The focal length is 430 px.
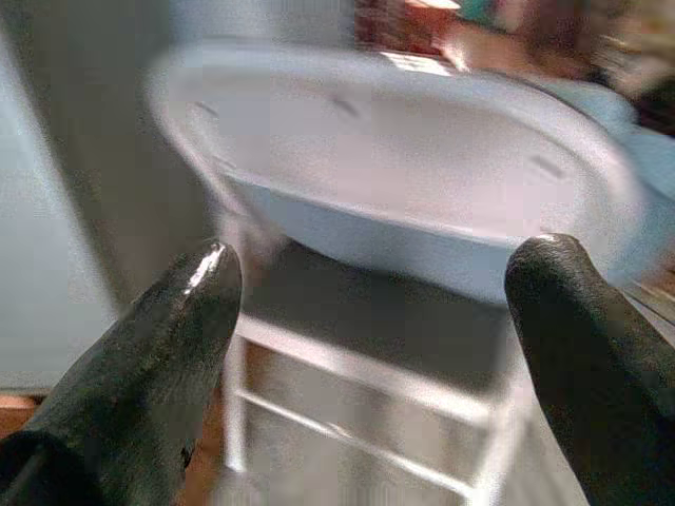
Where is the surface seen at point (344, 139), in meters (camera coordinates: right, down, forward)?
(0.008, -0.087, 0.337)

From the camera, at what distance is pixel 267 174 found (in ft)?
1.424

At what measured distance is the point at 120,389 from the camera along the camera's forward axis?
2.30 inches

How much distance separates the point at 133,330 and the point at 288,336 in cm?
44.5

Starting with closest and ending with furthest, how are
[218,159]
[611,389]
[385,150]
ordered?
[611,389] < [385,150] < [218,159]

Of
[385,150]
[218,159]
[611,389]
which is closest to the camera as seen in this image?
[611,389]

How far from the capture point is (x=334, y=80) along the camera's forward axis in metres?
0.287

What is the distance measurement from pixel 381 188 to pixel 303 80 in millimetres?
120

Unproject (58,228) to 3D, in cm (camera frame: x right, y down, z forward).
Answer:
(-32.0, -2.4, 48.8)

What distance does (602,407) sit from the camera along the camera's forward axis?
0.217ft

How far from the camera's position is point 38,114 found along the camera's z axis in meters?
0.423

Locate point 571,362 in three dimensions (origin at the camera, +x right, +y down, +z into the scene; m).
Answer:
(0.042, 0.020, 0.075)

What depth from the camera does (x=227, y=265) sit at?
9.4cm

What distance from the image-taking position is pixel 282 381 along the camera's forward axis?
2.974 ft

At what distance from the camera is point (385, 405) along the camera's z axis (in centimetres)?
87.1

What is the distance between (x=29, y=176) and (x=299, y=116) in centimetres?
31.3

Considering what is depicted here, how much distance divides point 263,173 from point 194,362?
37.9 cm

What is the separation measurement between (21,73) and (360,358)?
44.2cm

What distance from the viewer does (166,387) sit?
0.065 metres

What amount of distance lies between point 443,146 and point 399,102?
0.149 ft

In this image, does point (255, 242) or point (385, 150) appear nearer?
point (385, 150)

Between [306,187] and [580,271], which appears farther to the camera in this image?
[306,187]

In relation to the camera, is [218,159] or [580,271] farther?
[218,159]
